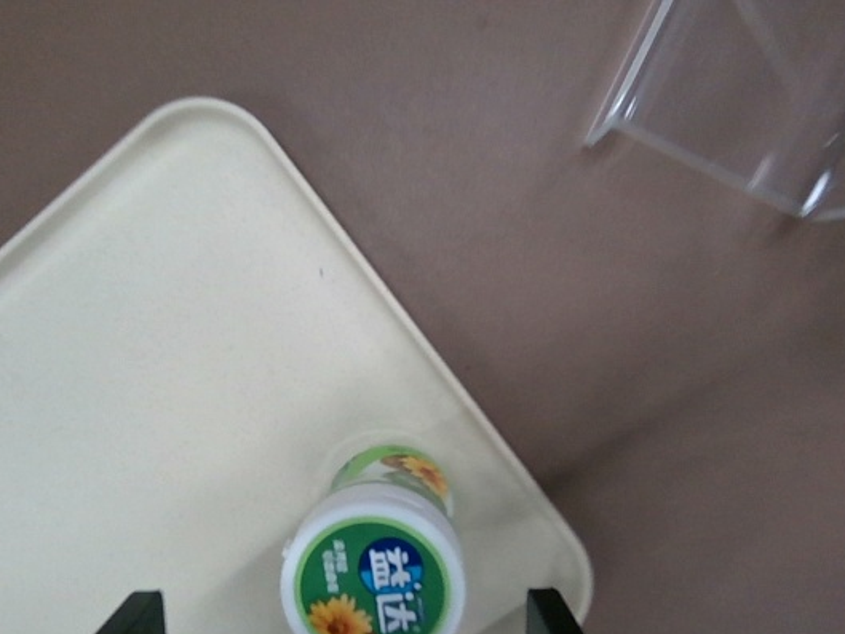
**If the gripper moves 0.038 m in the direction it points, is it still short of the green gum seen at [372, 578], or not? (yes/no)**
no

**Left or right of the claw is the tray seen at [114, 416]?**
left

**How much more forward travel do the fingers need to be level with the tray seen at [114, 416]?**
4.5 in

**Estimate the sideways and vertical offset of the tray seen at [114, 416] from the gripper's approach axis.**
4.4 in to the left, 1.0 in up

